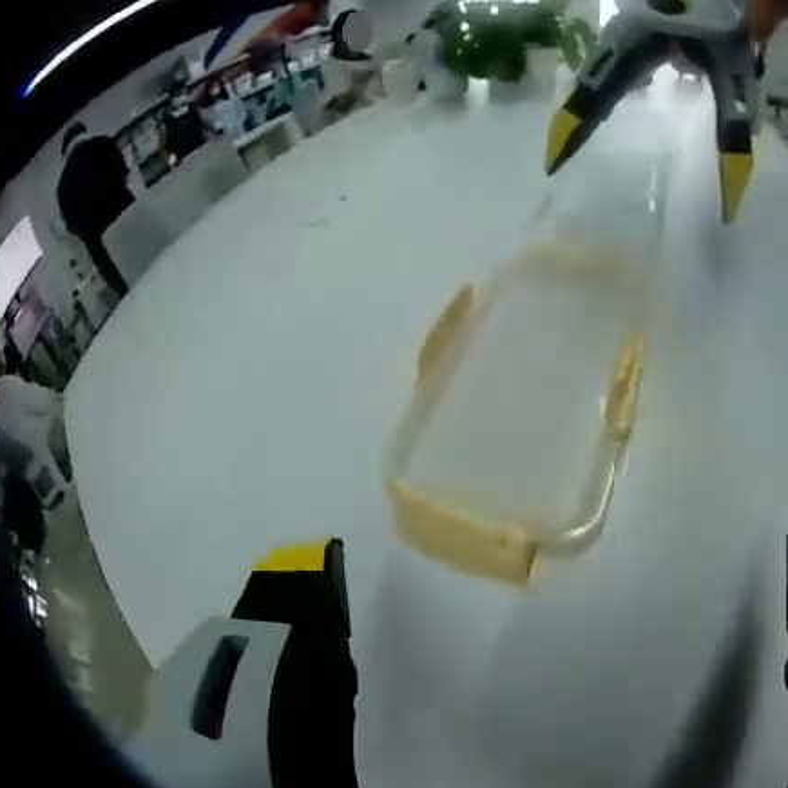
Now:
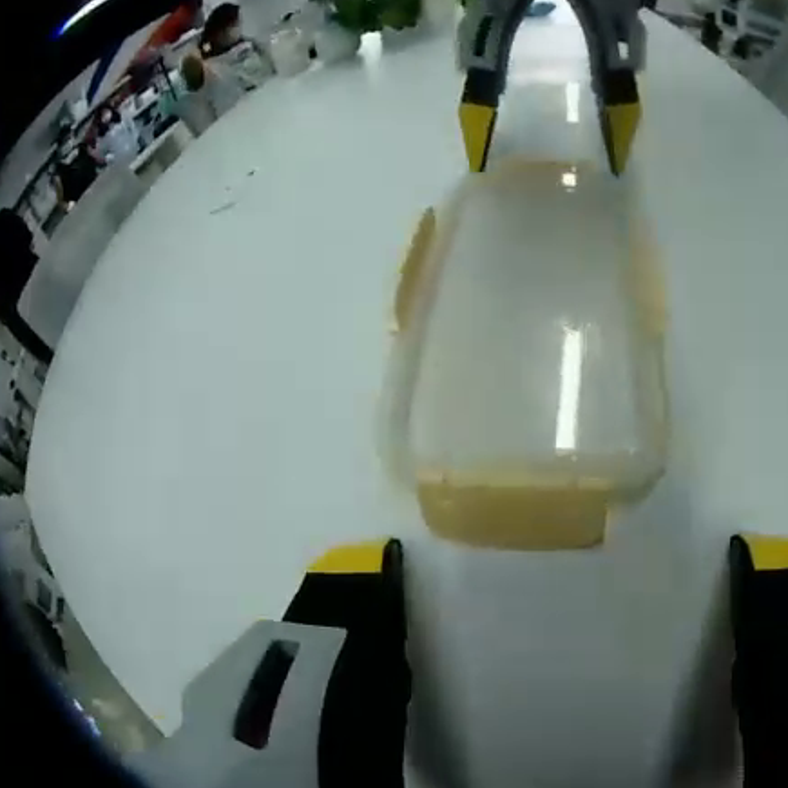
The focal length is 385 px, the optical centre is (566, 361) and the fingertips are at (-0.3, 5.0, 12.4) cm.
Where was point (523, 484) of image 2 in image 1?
[464, 518]
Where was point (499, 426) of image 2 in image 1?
[475, 472]
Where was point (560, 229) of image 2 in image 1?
[585, 318]
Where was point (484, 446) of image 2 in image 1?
[458, 484]
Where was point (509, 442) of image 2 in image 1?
[478, 486]
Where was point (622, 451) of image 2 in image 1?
[556, 513]
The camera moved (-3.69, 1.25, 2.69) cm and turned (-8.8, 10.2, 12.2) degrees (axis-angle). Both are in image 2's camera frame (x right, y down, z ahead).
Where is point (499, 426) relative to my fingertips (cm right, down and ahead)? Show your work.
In image 1: (475, 472)
Lens distortion: small
Without the rotation = (475, 472) rotated by (8.8, -10.2, -12.2) degrees = (424, 439)
Parallax in x = 424 - 499 = -75 px
Pixels from centre = 424 - 566 = -142 px
Depth = (focal length * move right - pixels from centre * move ahead) / parallax = (385 * (-3.69) - (-142) * 2.69) / (-75) = (-1420.65 - (-381.98)) / (-75) = -1038.67 / (-75) = 13.8 cm
Right of the camera = (x - centre x) * depth / focal length = (499 - 566) * 13.8 / 385 = -2.4 cm
Down from the camera = (y - centre y) * depth / focal length = (426 - 361) * 13.8 / 385 = 2.3 cm
Offset = (right, down, depth) - fingertips = (-2.4, 2.3, 13.8) - (-0.3, 5.0, 12.4) = (-2.1, -2.7, 1.4) cm
Between the fingers? no
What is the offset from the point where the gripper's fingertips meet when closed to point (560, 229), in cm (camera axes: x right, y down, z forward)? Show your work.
In image 1: (585, 318)
Lens distortion: small
Without the rotation = (585, 318) rotated by (8.8, -10.2, -12.2) degrees = (500, 260)
Parallax in x = 500 - 560 = -60 px
Pixels from centre = 500 - 566 = -66 px
Depth = (focal length * move right - pixels from centre * move ahead) / parallax = (385 * (-3.69) - (-66) * 2.69) / (-60) = (-1420.65 - (-177.54)) / (-60) = -1243.11 / (-60) = 20.7 cm
Right of the camera ≈ -0.3 cm
Down from the camera ≈ -7.4 cm
Offset = (right, down, depth) - fingertips = (-0.3, -7.4, 20.7) - (-0.3, 5.0, 12.4) = (0.0, -12.4, 8.3) cm
Between the fingers? no
